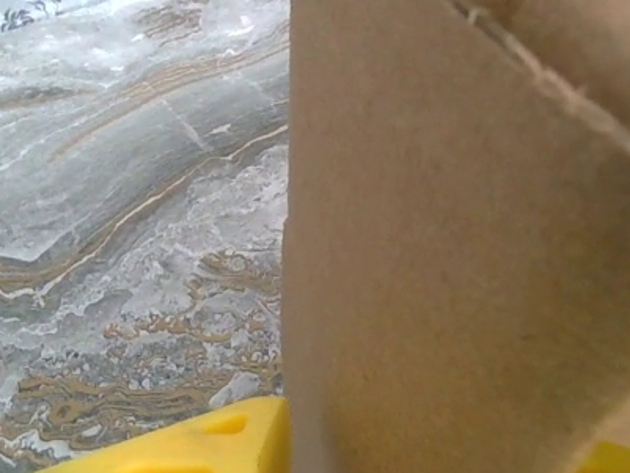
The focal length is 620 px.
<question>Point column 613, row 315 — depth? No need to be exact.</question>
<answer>4 cm</answer>
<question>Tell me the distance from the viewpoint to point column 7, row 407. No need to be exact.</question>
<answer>18 cm</answer>
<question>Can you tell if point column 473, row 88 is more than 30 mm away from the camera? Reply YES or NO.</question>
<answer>YES</answer>
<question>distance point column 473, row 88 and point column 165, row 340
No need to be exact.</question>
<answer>17 cm</answer>
